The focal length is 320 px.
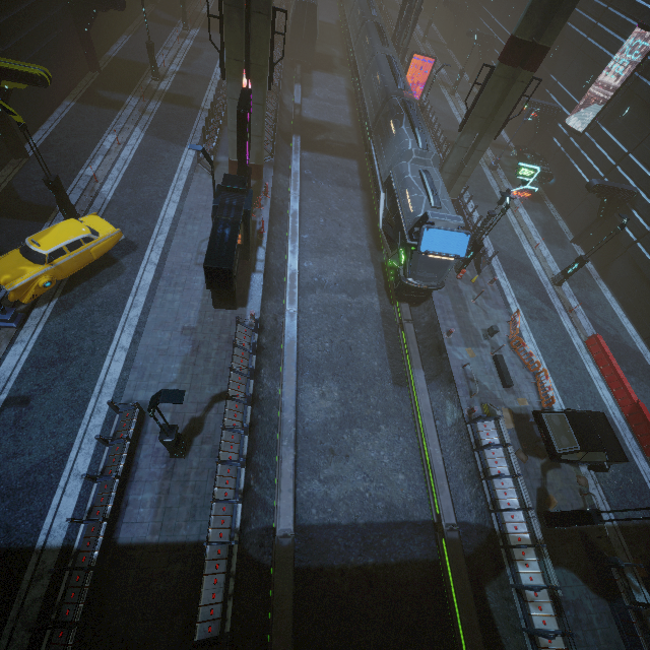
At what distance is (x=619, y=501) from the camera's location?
14828 millimetres

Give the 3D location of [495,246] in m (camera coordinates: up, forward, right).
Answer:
(5.75, 23.73, 12.42)

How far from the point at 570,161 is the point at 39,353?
38534mm

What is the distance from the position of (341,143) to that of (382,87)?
18.3 ft

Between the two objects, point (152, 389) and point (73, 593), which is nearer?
point (73, 593)

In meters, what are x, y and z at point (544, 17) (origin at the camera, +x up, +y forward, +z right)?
(14.72, 15.57, 10.53)

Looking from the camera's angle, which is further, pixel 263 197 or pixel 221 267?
pixel 263 197

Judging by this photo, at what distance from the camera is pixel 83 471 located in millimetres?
11289

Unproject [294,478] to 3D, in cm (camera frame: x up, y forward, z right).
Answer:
(-610, 1288, -123)

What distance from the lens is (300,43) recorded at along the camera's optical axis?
3378cm

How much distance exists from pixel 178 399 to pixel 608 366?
22.6 m

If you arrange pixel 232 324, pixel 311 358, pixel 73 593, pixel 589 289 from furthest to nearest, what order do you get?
pixel 589 289, pixel 311 358, pixel 232 324, pixel 73 593

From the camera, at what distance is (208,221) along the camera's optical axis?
19.1 m

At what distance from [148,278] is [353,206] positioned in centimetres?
1539

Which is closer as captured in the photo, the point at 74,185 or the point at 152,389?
the point at 152,389

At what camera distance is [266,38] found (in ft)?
52.0

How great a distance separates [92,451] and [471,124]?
25.1 metres

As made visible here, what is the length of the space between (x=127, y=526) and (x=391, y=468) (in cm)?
1027

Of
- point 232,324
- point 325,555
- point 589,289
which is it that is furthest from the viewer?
point 589,289

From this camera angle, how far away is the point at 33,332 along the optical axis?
1352 centimetres

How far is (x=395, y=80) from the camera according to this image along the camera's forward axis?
23.8 metres

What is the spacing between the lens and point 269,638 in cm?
1062

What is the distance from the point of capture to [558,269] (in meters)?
23.8
